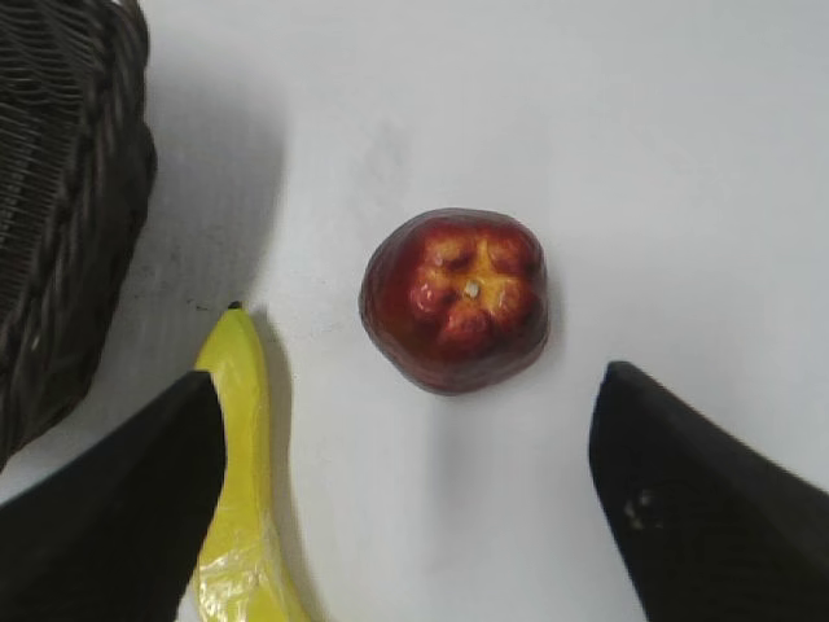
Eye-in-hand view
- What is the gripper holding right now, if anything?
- Nothing, it's empty.
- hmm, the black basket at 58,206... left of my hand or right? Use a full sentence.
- In this image, the black basket at 58,206 sits on the gripper's left.
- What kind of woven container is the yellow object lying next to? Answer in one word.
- Basket
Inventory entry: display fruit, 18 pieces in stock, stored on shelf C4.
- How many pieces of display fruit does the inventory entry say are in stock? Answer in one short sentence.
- There are 18 pieces in stock.
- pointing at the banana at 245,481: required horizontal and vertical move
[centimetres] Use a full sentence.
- Pointing the fingers straight at the banana at 245,481 calls for a shift of 5.9 cm to the left and 8.8 cm down.
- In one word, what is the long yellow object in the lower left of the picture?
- Banana
